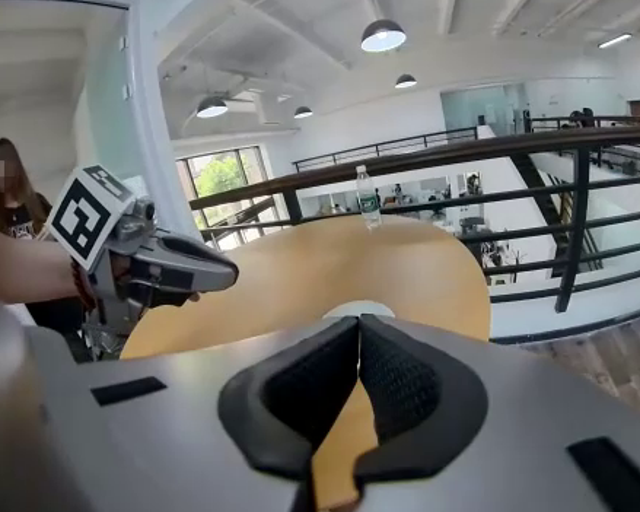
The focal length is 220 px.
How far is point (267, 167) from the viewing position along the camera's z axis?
20.745ft

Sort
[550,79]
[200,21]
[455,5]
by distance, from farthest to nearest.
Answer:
1. [550,79]
2. [455,5]
3. [200,21]

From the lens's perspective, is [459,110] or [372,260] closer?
[372,260]

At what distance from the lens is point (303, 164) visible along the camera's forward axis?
674.4cm

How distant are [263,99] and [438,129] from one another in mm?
4629

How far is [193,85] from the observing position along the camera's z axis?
12.355 feet

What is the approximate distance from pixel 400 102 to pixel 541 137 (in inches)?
228.04

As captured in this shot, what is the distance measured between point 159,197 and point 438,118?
20.826ft

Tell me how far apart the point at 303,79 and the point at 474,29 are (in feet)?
16.468

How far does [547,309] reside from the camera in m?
0.856

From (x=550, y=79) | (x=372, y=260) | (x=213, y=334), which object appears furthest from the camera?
(x=550, y=79)

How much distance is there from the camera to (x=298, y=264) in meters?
0.728

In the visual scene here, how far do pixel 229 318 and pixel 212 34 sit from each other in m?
4.614

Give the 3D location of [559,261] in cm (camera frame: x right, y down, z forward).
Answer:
(108.6, 10.4, 67.8)

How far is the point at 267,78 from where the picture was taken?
440.0 cm

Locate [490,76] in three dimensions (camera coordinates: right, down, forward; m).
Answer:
(4.480, -4.645, 3.447)

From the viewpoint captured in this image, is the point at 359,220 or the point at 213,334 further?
the point at 359,220

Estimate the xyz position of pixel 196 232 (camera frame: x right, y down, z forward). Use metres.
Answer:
(-0.836, -0.125, 1.439)

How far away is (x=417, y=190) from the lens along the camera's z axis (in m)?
5.190

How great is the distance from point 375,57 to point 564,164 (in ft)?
18.055

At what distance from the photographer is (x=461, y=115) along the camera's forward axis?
14.667 feet

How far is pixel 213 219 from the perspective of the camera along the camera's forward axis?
6.243 m
